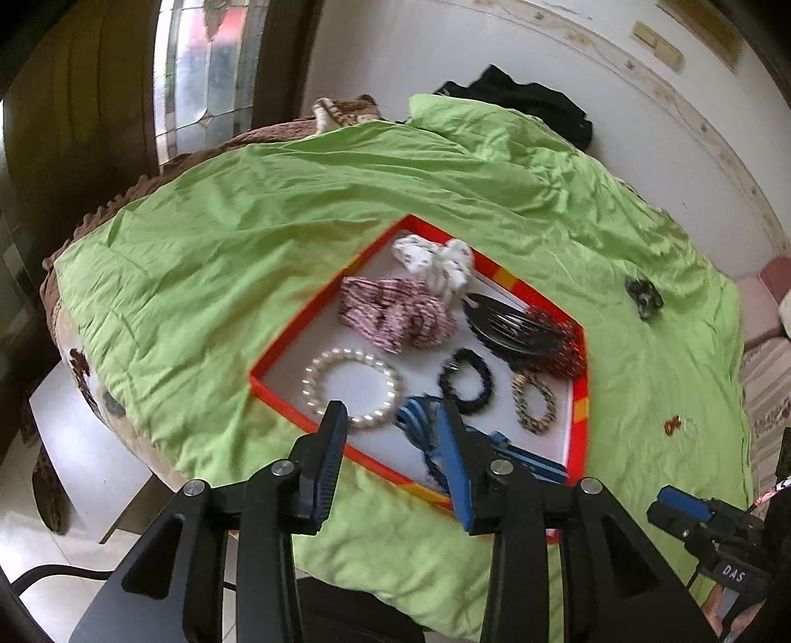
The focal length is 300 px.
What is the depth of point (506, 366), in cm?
27.6
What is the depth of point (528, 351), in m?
0.248
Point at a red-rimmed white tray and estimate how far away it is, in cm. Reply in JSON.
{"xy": [383, 449], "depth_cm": 19.8}
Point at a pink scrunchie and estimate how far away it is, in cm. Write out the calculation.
Position in the image: (394, 313)
Opposite edges: (340, 314), (452, 317)
Span in the image = √((452 - 340)² + (317 - 314)²) = 112 px
Real span ≈ 9.3 cm
Distance = focal length · real span / span in the image = 300 · 9.3 / 112 = 24.9 cm
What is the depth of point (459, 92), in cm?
59.6
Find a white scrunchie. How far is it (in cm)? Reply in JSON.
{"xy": [443, 268], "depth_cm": 28.2}
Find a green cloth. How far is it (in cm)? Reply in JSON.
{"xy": [185, 287], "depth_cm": 22.2}
